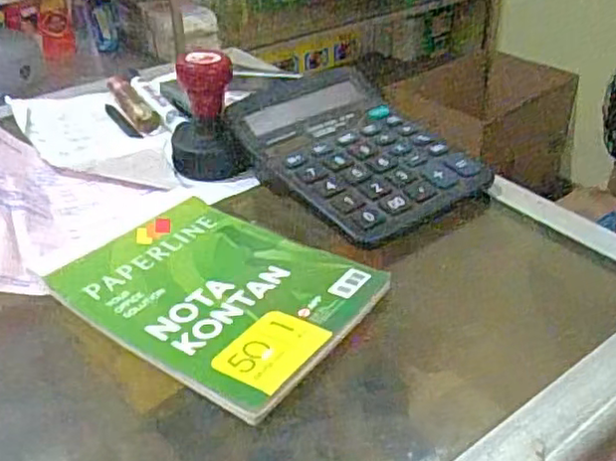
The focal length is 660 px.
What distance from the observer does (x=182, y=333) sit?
0.314m

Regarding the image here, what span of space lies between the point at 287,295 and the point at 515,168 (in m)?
1.550

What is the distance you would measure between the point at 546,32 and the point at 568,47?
7.2 centimetres

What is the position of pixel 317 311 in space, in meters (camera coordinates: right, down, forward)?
(0.005, 0.039, 0.319)

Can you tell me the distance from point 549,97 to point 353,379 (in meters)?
1.401

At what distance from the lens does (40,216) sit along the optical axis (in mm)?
383

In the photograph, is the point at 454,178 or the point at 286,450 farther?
the point at 286,450

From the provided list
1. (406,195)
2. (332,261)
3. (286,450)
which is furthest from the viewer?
(286,450)

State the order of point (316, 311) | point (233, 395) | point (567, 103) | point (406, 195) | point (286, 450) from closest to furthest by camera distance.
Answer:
point (233, 395), point (316, 311), point (406, 195), point (286, 450), point (567, 103)

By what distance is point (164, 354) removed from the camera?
11.96 inches

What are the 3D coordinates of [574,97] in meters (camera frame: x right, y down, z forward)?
(0.646, -0.322, 1.584)

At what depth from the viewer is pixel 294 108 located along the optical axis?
44.6cm

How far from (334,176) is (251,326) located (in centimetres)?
12.1

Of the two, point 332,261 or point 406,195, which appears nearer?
point 332,261

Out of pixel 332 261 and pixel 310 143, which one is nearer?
pixel 332 261

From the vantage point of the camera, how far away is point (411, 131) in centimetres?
43.7

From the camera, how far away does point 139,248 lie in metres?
0.367

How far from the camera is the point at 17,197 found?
0.381 meters

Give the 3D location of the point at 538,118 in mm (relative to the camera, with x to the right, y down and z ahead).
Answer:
(598, -290, 1696)

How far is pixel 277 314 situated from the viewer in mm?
319

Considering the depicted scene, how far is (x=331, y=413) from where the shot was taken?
45.4 cm

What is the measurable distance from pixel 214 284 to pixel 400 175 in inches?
5.30

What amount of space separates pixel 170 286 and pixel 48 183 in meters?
0.143
